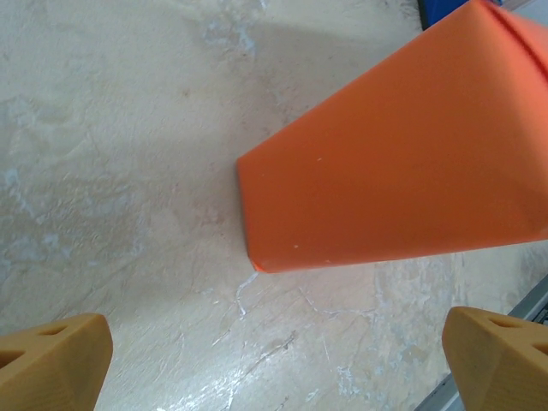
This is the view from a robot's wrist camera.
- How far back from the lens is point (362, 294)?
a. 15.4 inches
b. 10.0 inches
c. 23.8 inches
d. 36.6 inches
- b.
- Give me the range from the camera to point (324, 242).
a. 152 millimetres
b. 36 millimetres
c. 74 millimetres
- a.
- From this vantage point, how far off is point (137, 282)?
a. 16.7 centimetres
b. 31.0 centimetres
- a.
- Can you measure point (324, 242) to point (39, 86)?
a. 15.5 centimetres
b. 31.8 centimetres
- a.
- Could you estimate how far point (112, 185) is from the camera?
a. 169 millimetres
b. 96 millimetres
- a.
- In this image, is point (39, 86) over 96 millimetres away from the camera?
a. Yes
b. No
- a.
